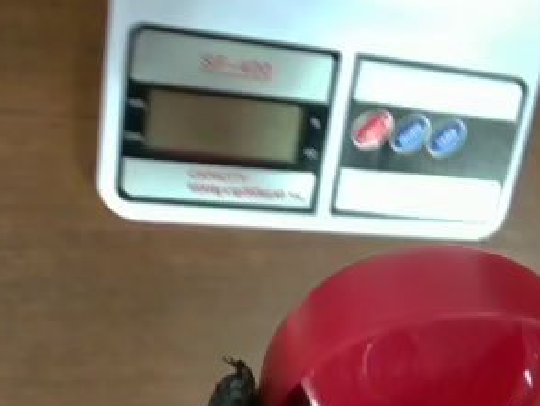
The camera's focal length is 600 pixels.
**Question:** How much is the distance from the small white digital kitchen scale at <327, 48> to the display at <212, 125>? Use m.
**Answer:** I get 0.046m.

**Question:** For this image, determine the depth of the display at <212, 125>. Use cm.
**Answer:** About 19.4cm.

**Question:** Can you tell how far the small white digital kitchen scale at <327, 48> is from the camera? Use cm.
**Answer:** About 19.6cm from the camera.

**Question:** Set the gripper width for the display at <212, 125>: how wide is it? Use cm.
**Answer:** About 1.9cm, judging by the image.

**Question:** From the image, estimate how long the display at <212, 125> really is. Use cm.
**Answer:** 5.0cm or so.

